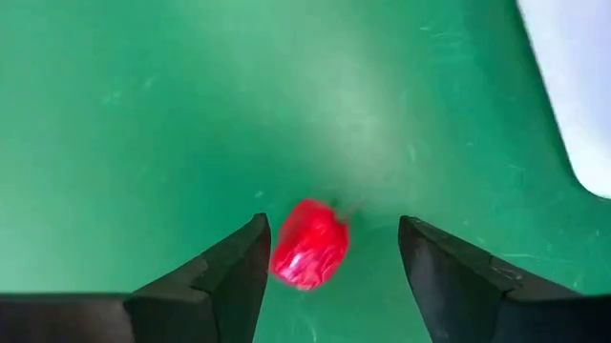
> Please report the distance between the lens and the point at (232, 239). No need to be exact.
9 centimetres
> is the point at (479, 94) closer than 9 centimetres to the camera
True or false?
False
> For this image, determine the depth of the point at (161, 37). No need to be exact.
11 centimetres
